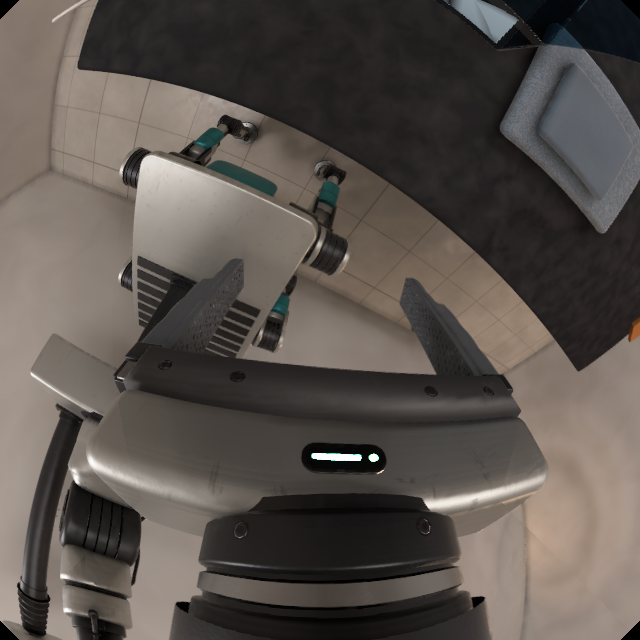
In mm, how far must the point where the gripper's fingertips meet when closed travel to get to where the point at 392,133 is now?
259

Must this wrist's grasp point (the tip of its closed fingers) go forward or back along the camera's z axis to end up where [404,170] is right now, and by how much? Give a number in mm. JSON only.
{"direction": "forward", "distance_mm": 123}

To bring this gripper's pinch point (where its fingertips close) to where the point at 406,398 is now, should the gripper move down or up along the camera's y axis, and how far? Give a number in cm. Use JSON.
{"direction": "down", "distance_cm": 5.4}

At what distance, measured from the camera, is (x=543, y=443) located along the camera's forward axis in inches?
53.94

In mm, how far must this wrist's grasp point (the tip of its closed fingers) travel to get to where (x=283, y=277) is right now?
315

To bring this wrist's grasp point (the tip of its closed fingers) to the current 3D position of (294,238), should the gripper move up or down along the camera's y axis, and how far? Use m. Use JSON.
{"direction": "up", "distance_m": 0.110}

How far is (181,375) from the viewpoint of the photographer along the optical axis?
6.9 centimetres

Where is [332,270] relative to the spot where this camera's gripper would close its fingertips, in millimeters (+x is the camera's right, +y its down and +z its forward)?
(23, -75, 353)

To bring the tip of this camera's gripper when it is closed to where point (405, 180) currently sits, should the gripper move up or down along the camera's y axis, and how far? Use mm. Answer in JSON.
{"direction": "up", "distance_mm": 176}

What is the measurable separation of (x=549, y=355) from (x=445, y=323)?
2398mm

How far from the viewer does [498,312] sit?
58.68 inches

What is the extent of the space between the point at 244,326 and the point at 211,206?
311 mm

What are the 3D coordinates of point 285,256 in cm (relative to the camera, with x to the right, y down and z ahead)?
(-6.3, -11.6, 47.1)

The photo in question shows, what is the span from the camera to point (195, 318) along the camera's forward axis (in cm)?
11.8

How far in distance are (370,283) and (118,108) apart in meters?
1.657

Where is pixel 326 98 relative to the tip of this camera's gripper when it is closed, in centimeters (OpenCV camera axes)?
(0.5, -26.1, 5.7)

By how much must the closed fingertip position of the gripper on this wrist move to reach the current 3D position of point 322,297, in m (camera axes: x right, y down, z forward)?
(0.010, -0.090, 1.210)

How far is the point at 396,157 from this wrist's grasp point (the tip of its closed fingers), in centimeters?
25.2

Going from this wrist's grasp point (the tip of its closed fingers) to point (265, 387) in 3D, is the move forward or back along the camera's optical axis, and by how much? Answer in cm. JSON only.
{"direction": "back", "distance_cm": 13.6}

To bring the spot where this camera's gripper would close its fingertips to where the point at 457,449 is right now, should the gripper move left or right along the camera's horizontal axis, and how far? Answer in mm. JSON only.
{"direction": "right", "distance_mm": 31}
